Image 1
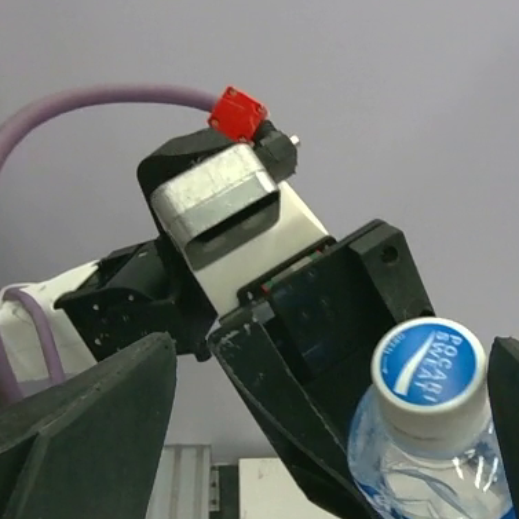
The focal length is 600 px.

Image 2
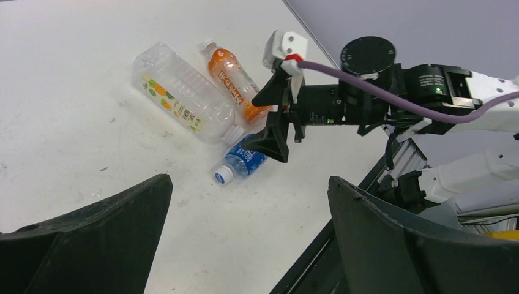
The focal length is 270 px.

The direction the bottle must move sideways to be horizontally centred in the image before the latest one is left.
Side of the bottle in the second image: left.
